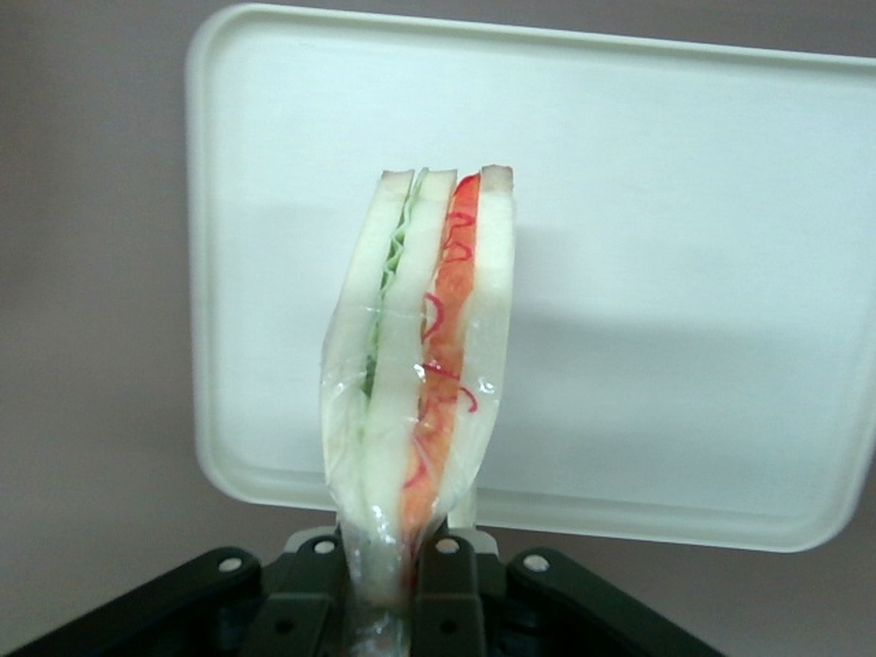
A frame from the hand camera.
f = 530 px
1. Measured from the camera's view, what's the offset of the plastic-wrapped sandwich @ <418, 331> from the tray @ <689, 400> in left/right, up/down and forward/back?
14.5 cm left / 3.7 cm up / 16.4 cm back
2. is the plastic-wrapped sandwich less than 2.5 cm across
(Y/N)
N
